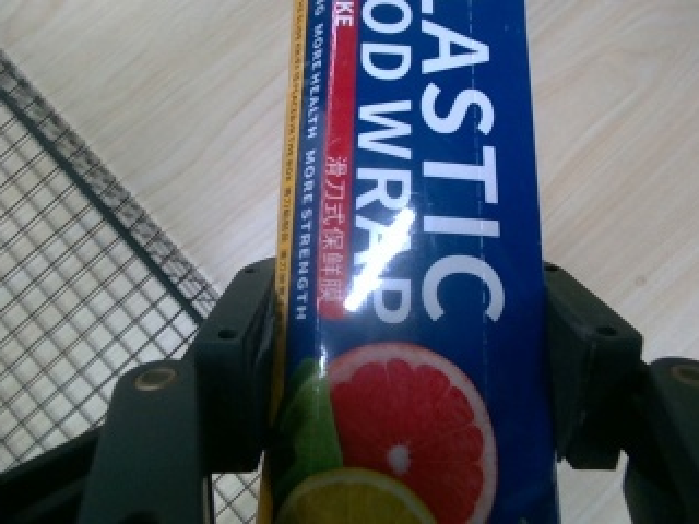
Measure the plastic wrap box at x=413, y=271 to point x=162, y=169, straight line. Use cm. My estimate is 21.7 centimetres.
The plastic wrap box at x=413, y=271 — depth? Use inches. Around 2.9 inches.
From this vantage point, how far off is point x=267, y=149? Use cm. It's 25.7 centimetres away.
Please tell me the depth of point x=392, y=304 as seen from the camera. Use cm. It's 7.1 centimetres away.
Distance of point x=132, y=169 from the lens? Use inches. Roughly 9.9 inches.
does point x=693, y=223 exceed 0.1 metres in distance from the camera yep
